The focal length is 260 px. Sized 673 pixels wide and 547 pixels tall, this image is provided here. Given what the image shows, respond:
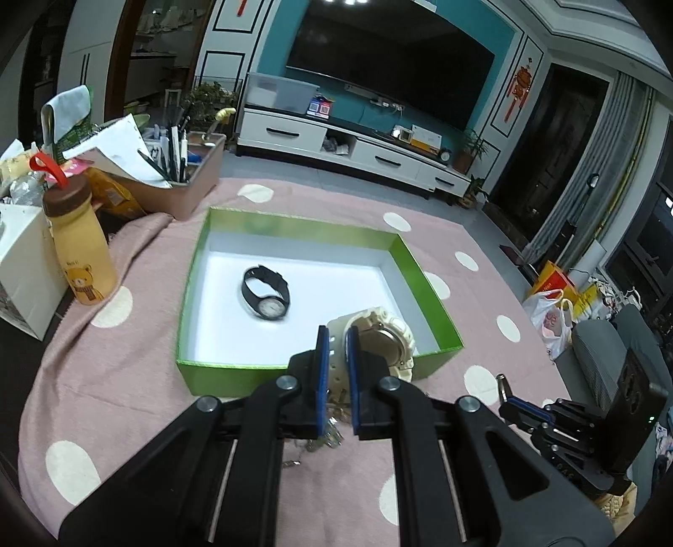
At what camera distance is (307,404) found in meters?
0.074

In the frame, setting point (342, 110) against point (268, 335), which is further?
point (342, 110)

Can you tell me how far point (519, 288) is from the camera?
1.608m

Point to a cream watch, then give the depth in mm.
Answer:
[381, 343], 147 mm

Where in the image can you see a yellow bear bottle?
(80, 248)

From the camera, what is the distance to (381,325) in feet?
0.460

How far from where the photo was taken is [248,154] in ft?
5.602

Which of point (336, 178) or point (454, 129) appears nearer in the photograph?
point (336, 178)

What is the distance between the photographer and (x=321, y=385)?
0.271 ft

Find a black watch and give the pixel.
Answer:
(266,293)

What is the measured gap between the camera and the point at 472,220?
7.600ft

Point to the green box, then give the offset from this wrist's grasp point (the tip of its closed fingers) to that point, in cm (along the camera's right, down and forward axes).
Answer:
(219,370), offset (-8.3, 4.0, 3.0)

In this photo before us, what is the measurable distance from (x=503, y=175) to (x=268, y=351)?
10.394 ft

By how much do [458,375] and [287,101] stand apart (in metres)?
1.822

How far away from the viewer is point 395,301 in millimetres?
378

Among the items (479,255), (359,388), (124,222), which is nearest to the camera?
(359,388)

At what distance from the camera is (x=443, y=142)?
6.920 ft

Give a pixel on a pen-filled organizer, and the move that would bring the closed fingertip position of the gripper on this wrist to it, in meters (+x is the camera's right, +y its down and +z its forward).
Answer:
(185, 177), offset (-0.245, -0.181, 0.221)

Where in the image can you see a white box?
[21, 261]

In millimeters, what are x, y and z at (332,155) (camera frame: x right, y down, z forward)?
(-31, -826, 1803)

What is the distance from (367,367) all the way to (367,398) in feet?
0.061

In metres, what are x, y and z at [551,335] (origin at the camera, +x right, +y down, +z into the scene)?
(1.017, 0.325, 0.875)

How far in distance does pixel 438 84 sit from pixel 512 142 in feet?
3.923
